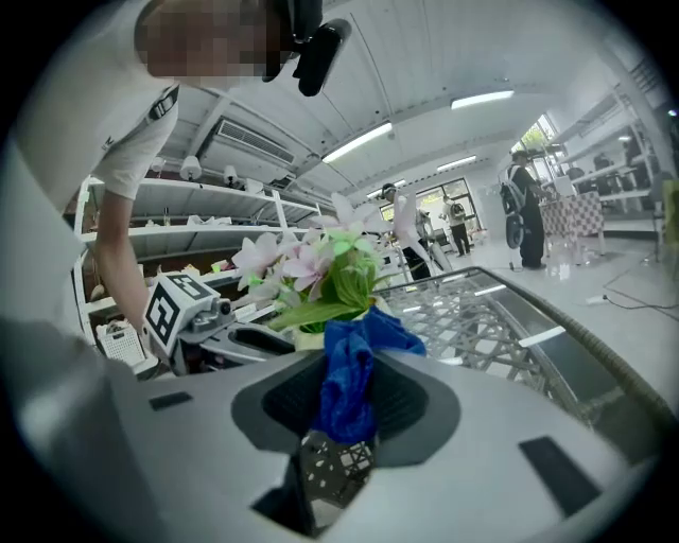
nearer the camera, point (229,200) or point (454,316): Point (454,316).
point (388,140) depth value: 2.68 meters.
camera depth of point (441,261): 1.58 meters.
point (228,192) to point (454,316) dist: 1.97 meters.
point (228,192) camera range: 1.35 meters.
